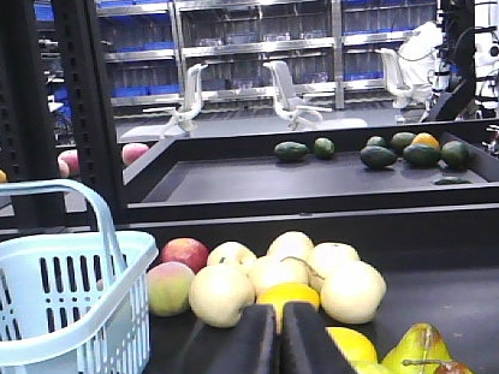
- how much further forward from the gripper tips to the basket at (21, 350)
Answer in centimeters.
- 27.8 cm
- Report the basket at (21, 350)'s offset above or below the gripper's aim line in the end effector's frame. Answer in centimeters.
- 19.6 cm down
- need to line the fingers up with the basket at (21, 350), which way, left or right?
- left
